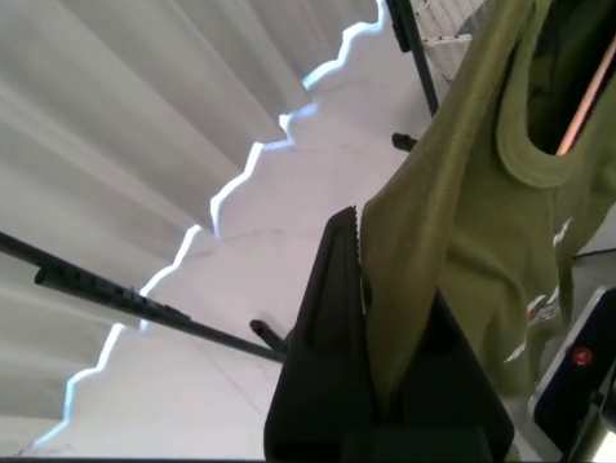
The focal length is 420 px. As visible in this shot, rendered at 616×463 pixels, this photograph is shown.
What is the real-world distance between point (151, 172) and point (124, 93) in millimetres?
252

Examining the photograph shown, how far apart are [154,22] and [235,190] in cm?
61.3

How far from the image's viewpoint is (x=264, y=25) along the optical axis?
1338mm

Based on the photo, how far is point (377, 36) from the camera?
1590 mm

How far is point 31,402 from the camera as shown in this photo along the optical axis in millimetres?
1354

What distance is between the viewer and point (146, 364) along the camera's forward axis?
54.54 inches

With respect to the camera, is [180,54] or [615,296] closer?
[615,296]

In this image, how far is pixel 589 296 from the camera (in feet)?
2.313

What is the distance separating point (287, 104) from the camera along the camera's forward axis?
1546 millimetres

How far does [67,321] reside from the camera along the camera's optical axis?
134.5cm

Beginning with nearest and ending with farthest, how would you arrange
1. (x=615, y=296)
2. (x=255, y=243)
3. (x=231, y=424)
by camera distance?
(x=615, y=296), (x=231, y=424), (x=255, y=243)

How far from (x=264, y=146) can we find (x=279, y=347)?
2.488 ft

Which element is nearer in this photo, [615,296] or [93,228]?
[615,296]

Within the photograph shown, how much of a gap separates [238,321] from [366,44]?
3.675 feet

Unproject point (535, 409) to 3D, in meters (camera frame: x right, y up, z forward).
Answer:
(0.371, -0.290, 0.665)

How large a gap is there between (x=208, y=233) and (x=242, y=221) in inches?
5.35

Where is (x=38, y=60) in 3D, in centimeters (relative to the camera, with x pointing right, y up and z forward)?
(-62.4, 39.7, 99.3)

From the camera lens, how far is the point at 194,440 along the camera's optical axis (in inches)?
46.90

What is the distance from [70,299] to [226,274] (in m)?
0.465

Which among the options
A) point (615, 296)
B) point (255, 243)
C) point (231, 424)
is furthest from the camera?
point (255, 243)

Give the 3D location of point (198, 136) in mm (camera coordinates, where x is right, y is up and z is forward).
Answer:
(-352, 306, 1373)

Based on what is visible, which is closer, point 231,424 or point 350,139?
point 231,424

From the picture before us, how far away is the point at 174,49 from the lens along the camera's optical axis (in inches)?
46.78
